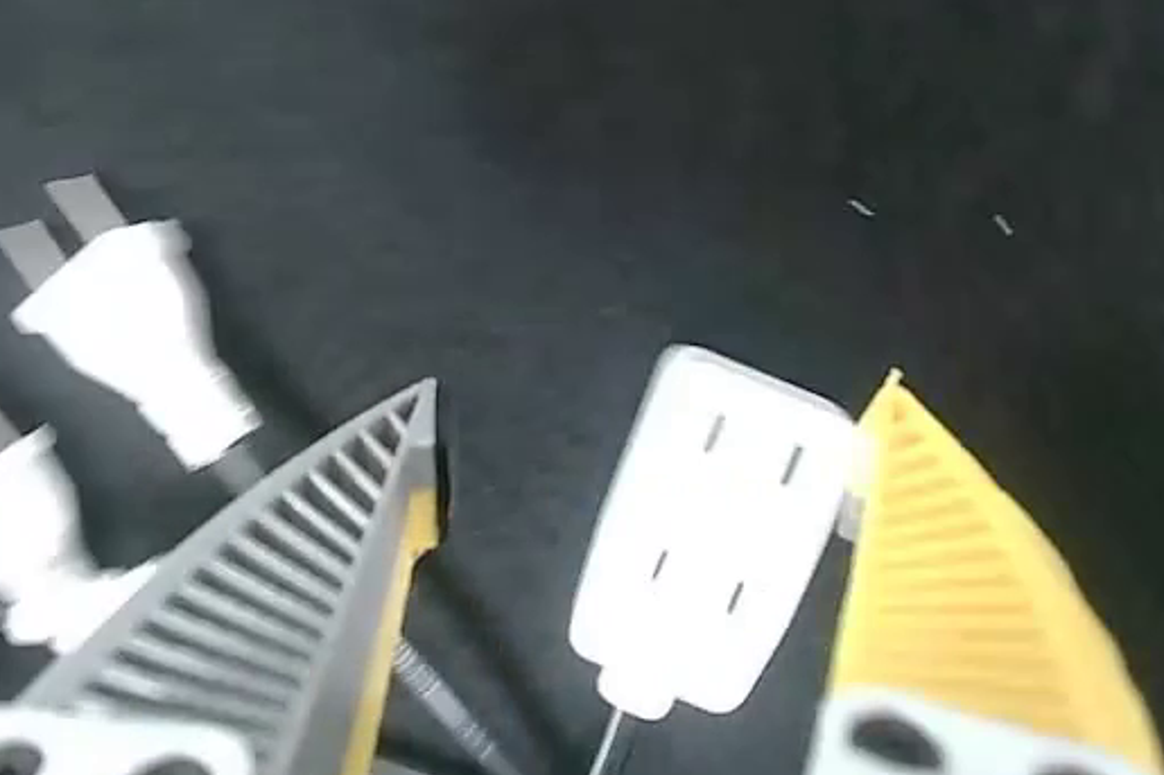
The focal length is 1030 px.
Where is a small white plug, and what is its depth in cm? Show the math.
Location: (123, 310)
Opposite edges: (90, 375), (184, 260)
Size in the image = sqrt((184 - 90)^2 + (375 - 260)^2) = 149 px
True size: about 2.6 cm
Distance from the camera = focal length * true size / size in the image = 1030 * 2.6 / 149 = 18.0 cm
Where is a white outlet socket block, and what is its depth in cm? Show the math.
Location: (715, 525)
Opposite edges: (604, 508), (807, 585)
Size in the image = sqrt((807 - 604)^2 + (585 - 508)^2) = 217 px
True size: about 3.2 cm
Distance from the camera = focal length * true size / size in the image = 1030 * 3.2 / 217 = 15.2 cm
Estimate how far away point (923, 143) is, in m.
0.158
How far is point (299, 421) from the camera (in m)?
0.174
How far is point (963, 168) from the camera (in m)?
0.158
